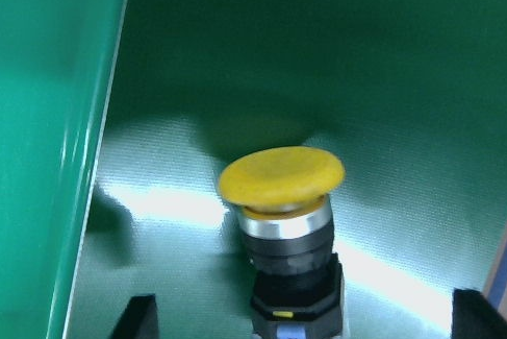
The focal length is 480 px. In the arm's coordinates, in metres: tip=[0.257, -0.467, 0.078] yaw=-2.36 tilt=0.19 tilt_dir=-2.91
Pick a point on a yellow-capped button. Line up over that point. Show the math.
Yellow-capped button: at (269, 179)
Spot straight below the gripper: (301, 304)
Offset right in the image ≈ -0.010 m
Offset up in the image ≈ 0.044 m
Image right, in the arm's axes = (cos(yaw), sin(yaw)) = (cos(-2.36), sin(-2.36)) = (-0.710, -0.704)
Image up, in the arm's axes = (-sin(yaw), cos(yaw)) = (0.704, -0.710)
Move = offset right × image right + offset up × image up = -0.010 × (-0.710, -0.704) + 0.044 × (0.704, -0.710) = (0.038, -0.024) m
Target = tip + move = (0.257, -0.467) + (0.038, -0.024) = (0.295, -0.491) m
Distance to move = √(0.038² + (-0.024)²) = 0.045 m
Lined up before moving (within 0.02 m)? 0.045 ≥ 0.02, so no
